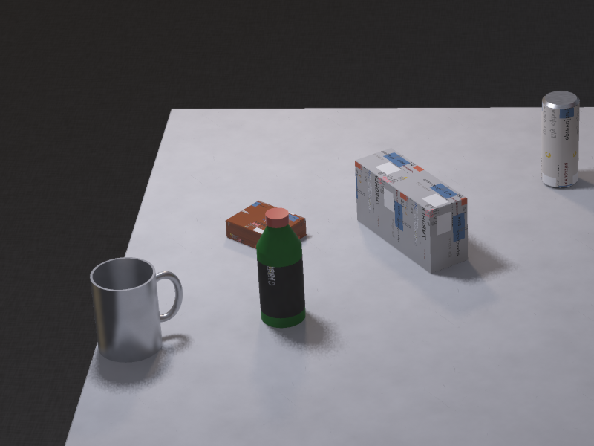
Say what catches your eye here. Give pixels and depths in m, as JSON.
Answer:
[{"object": "bottle", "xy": [280, 272], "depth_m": 2.674}, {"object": "can", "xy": [560, 139], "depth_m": 2.958}]

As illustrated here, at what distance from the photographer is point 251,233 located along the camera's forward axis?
9.476ft

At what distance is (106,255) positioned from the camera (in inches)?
169.55

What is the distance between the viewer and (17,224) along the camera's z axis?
14.567ft

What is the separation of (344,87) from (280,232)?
7.549 ft

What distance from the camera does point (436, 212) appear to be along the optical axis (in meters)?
2.774

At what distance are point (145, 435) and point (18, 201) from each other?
2.072 m

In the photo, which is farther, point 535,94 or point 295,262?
point 535,94

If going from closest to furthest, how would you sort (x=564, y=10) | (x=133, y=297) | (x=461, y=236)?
(x=133, y=297), (x=461, y=236), (x=564, y=10)

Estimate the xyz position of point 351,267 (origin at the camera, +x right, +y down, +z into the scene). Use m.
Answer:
(0.074, 0.060, 2.841)

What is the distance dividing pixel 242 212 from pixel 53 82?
86.35 inches

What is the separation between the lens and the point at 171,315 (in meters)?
2.702

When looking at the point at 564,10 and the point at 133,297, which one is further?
the point at 564,10

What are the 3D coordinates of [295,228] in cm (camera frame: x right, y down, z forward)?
(-0.2, 0.8, 289.7)

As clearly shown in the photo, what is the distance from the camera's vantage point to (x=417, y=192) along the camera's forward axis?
2814 mm

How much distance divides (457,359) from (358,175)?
38.1 cm

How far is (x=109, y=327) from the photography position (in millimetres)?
2643

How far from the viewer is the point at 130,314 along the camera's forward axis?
262.9 cm
